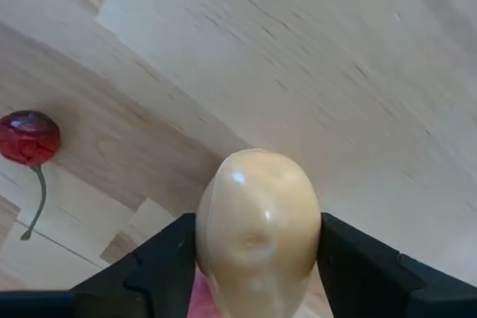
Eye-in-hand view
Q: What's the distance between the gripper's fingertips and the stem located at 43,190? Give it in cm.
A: 9
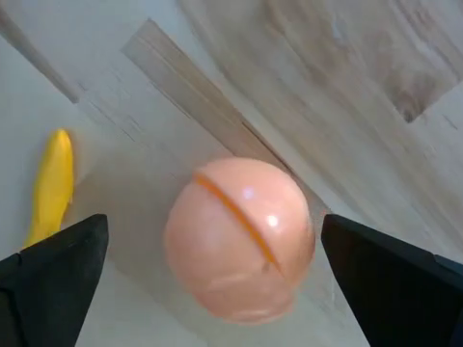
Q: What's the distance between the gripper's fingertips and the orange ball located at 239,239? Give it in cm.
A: 2
